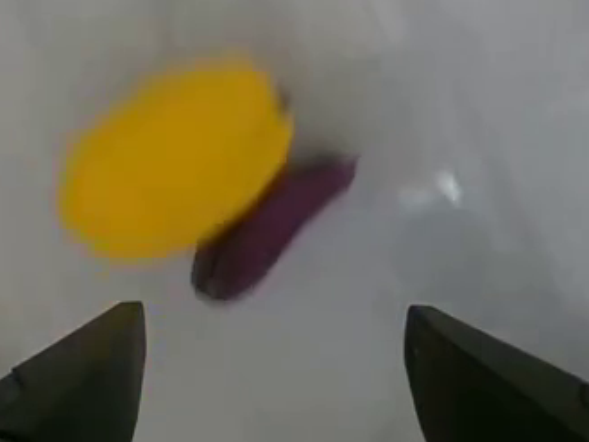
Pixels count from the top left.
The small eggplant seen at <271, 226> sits 0.058 meters from the gripper's fingertips.
